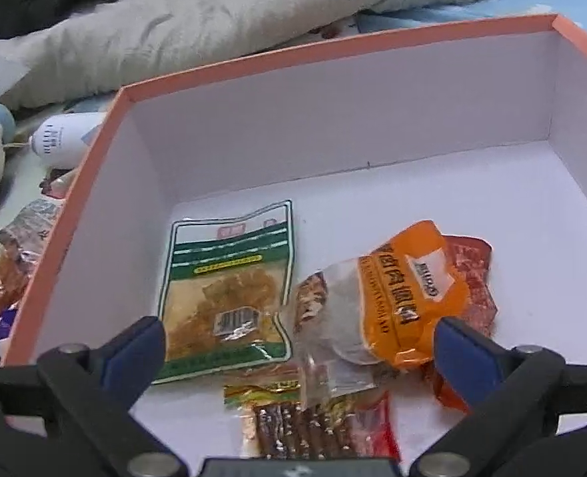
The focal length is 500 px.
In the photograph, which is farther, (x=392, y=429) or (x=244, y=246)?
(x=244, y=246)

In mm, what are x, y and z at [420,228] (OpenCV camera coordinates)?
(76, -6, 291)

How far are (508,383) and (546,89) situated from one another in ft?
1.113

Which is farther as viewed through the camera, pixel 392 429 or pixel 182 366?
pixel 182 366

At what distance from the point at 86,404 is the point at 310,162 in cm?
33.6

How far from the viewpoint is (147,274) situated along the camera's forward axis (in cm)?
34.6

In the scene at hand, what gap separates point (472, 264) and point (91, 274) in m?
0.227

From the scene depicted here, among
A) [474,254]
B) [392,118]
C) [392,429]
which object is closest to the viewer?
[392,429]

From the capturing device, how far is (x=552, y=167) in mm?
356

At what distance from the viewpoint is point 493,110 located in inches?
14.16

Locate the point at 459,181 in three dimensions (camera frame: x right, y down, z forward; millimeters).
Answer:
(129, -43, 368)

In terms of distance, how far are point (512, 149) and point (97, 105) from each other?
0.485 meters

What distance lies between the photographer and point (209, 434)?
0.267 metres

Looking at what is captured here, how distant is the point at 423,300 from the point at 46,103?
57.9 cm

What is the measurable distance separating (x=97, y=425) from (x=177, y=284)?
292mm

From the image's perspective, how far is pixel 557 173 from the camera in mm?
350

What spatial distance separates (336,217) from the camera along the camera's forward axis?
0.370 metres

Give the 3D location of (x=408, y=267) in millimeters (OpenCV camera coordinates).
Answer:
(62, 16, 265)

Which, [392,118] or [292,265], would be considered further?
[392,118]

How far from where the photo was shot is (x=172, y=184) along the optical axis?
402 millimetres

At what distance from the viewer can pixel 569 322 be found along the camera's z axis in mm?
267

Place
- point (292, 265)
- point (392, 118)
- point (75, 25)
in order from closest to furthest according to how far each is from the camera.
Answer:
point (292, 265) < point (392, 118) < point (75, 25)

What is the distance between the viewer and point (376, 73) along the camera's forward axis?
0.339 meters
